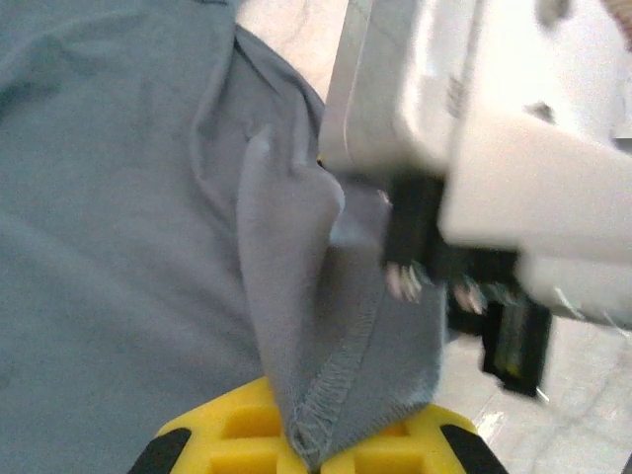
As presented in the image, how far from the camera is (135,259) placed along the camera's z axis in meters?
0.278

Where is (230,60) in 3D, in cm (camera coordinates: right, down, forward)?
(-7.5, -16.7, 36.2)

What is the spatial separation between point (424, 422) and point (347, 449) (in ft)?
0.048

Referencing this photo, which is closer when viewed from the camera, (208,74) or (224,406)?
(224,406)

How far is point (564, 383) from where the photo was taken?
0.275 meters

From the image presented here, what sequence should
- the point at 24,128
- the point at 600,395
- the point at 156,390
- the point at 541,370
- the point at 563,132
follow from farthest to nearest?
the point at 24,128, the point at 600,395, the point at 156,390, the point at 541,370, the point at 563,132

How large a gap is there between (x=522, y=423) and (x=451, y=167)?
27.9 centimetres

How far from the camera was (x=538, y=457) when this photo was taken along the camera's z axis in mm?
253

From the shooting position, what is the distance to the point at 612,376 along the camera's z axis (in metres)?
0.280

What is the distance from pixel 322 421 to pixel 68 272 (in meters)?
0.267

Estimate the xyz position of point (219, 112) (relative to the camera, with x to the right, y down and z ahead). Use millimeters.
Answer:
(-79, -110, 337)

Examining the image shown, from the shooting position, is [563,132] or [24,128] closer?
[563,132]

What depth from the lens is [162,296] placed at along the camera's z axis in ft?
0.883

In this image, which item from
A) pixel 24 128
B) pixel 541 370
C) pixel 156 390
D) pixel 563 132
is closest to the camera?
pixel 563 132

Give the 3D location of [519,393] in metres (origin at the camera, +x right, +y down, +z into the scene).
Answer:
(0.054, 0.040, 0.099)

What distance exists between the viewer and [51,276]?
0.267 m

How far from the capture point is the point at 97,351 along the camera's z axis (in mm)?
251

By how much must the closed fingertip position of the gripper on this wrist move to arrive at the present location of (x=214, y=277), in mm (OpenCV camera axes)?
(-69, -7, 185)

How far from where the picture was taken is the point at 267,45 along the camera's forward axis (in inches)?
14.68

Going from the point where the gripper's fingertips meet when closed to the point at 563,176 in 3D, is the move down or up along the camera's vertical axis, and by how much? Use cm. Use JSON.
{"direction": "up", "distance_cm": 4.4}

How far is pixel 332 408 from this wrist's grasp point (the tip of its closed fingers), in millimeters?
25

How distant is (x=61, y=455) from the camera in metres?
0.227

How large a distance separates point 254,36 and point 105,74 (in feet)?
0.466

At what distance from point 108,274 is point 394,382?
251 mm

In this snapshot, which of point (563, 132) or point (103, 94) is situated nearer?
point (563, 132)

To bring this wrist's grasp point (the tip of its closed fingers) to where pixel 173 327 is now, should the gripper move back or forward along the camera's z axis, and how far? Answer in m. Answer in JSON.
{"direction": "forward", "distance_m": 0.169}

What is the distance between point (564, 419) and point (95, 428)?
30.8 centimetres
